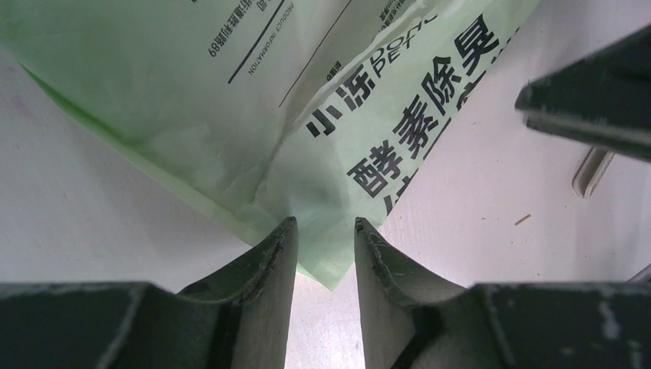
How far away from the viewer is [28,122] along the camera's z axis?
10.7 cm

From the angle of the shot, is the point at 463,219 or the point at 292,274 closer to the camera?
the point at 292,274

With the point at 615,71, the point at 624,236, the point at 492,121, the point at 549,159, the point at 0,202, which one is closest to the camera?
the point at 0,202

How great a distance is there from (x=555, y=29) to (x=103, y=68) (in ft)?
0.79

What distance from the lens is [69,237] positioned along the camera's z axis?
0.12m

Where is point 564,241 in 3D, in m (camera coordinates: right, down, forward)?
(0.185, 0.043, 0.254)

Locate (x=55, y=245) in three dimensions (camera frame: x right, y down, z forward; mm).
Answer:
(-97, 21, 117)

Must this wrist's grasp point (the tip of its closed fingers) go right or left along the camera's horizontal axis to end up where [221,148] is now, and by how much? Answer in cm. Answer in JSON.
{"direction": "left", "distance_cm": 3.8}

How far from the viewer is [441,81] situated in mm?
158

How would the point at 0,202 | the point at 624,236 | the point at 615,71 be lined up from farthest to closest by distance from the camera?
the point at 624,236 > the point at 615,71 > the point at 0,202

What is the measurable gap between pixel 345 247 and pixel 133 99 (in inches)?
4.28

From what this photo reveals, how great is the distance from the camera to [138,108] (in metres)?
0.10

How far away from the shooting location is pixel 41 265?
0.12 m

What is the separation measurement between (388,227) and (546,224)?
0.14m

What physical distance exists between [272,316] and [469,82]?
14.7 cm

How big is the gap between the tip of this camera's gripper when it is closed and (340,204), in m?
0.01

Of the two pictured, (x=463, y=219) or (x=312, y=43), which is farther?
(x=463, y=219)

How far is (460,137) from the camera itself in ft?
0.61

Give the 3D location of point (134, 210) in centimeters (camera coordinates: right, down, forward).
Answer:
(-7.4, 0.9, 12.5)

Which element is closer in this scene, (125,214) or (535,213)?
(125,214)

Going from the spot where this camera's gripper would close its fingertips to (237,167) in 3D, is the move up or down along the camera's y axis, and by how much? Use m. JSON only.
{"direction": "up", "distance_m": 0.025}

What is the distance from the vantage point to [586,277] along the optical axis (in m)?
0.28

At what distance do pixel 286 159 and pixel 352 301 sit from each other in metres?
0.09

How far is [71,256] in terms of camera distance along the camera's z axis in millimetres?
119

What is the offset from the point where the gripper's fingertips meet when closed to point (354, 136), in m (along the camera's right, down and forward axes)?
(0.013, -0.039, -0.007)

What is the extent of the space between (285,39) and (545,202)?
21.5 cm

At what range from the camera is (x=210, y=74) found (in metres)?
0.11
